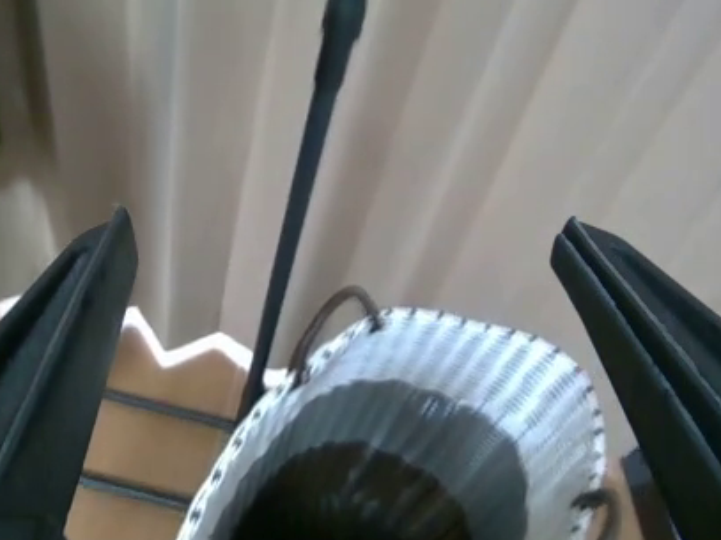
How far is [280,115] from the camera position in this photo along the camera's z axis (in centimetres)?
79.1

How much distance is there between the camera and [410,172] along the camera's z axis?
85.4 centimetres

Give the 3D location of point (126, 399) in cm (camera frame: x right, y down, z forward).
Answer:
(-39.5, 21.8, 94.0)

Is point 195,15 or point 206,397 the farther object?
point 206,397

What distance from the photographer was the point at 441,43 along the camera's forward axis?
2.366ft

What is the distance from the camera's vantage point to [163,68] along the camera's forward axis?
2.441 feet

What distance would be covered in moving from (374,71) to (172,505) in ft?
2.260

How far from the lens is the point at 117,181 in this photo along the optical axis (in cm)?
88.2

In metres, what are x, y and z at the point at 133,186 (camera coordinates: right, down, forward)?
(-0.364, -0.133, 0.890)

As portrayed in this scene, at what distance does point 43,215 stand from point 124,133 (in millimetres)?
247

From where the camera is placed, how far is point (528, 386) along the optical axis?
73.9 centimetres

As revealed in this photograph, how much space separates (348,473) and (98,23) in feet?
2.322

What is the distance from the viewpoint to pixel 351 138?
2.676 feet

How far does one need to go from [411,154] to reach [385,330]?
28.0cm

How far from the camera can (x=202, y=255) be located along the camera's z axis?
981 mm

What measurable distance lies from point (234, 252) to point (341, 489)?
0.420 m

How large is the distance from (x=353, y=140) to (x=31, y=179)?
1.712ft

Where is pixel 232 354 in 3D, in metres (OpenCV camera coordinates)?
(-0.241, 0.160, 1.069)

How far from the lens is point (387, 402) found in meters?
0.803

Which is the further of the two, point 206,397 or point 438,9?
point 206,397

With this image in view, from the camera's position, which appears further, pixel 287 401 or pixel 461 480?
pixel 461 480
